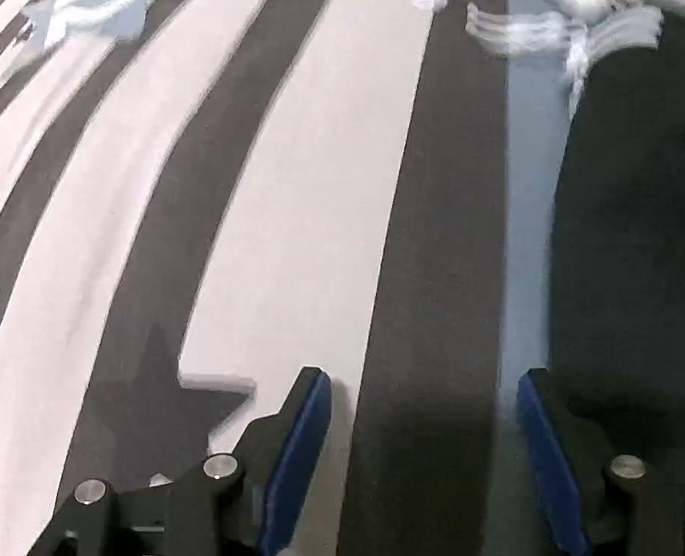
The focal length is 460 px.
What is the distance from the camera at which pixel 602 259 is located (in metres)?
0.130

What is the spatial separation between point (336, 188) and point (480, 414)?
0.097 m

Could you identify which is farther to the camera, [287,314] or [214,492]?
[287,314]

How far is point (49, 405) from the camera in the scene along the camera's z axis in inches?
6.01

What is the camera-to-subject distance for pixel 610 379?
0.116 m

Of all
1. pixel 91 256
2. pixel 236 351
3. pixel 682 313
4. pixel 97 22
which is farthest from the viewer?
pixel 97 22

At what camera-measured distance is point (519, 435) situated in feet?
0.417

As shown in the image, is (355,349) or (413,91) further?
(413,91)

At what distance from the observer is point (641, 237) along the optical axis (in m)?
0.125

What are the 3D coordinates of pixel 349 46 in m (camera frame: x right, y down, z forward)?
(0.000, -0.116, 0.212)

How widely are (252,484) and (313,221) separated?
109 mm

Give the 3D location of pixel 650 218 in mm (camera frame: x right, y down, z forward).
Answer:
(100, -19, 125)

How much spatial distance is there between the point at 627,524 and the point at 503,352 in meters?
0.085

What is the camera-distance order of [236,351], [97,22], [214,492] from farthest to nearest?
[97,22], [236,351], [214,492]

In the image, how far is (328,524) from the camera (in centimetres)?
12.4

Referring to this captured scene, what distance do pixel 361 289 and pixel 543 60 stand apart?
15.3 cm

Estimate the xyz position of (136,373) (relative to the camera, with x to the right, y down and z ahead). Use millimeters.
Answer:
(-76, 35, 153)

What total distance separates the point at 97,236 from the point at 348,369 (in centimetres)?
12.5

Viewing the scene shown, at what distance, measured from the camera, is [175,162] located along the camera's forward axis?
0.193m

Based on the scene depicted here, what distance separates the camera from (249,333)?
154mm

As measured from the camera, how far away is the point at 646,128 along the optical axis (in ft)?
0.428

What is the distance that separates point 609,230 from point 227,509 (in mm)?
134
